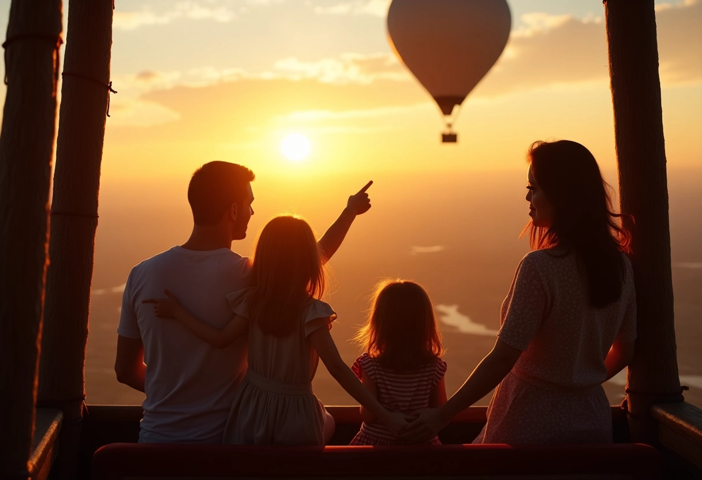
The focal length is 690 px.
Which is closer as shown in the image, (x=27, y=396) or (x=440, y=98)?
(x=27, y=396)

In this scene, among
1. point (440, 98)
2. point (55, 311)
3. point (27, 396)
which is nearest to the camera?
point (27, 396)

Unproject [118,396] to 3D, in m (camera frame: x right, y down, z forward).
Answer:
(-26.35, 17.71, 78.38)

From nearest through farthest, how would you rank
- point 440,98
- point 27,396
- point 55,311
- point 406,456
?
1. point 27,396
2. point 406,456
3. point 55,311
4. point 440,98

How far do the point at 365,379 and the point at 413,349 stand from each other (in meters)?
0.20

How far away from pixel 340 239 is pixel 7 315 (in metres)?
1.36

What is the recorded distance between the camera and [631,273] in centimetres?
233

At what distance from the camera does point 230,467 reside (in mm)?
1955

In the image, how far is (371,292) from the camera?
253cm

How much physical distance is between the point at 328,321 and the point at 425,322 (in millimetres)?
384

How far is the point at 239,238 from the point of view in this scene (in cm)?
242

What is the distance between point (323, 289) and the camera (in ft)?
7.43

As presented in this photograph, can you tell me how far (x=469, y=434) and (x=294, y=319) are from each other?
1.20 meters

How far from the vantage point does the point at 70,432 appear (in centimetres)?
273

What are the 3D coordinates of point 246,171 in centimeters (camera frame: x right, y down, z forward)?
(-37, -24, 244)

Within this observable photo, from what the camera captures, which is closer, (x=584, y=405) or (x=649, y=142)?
(x=584, y=405)

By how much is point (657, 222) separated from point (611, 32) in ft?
2.65

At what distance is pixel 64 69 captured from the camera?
2777mm

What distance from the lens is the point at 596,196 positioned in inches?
86.5

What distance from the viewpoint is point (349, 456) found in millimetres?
1962

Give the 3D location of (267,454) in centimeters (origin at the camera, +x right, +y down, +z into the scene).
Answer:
(-24, 61, 196)

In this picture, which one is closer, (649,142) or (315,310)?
(315,310)

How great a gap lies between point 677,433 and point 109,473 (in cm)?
198
